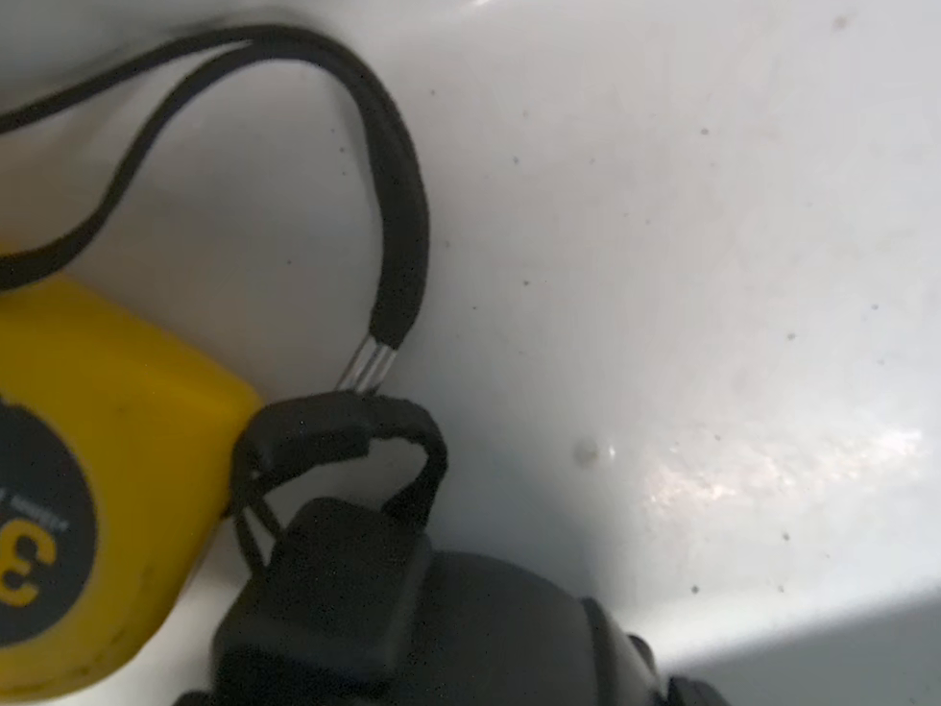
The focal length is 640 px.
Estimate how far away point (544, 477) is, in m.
0.104
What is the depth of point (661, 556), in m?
0.106
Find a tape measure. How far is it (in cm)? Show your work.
Pixel: (9, 455)
Edges: (29, 102), (161, 621)
Size in pixels = sqrt((161 - 29)^2 + (621 - 102)^2) = 536 px
Real size ≈ 6.9 cm
Distance = focal length * real size / size in pixels = 640 * 6.9 / 536 = 8.2 cm
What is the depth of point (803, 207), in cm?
9.1
